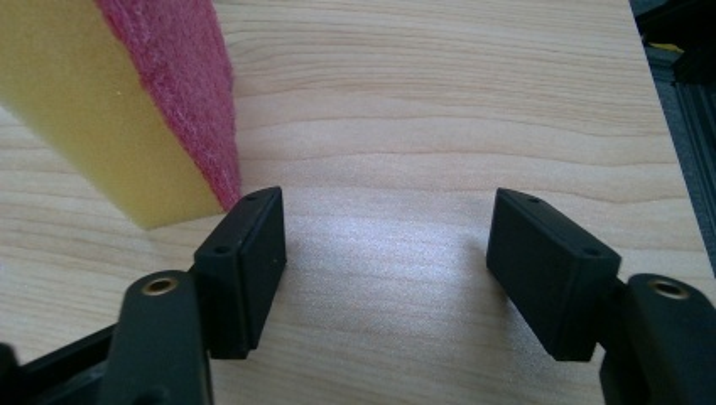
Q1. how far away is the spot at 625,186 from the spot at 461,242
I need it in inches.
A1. 2.4

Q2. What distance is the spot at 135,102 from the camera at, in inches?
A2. 2.8

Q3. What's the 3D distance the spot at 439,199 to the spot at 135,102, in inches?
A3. 3.4

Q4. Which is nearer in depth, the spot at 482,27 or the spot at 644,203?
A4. spot at 644,203

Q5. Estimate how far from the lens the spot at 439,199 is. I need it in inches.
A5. 4.6

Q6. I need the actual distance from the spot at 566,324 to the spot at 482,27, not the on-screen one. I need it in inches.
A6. 5.3

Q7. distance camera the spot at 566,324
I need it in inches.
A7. 2.7

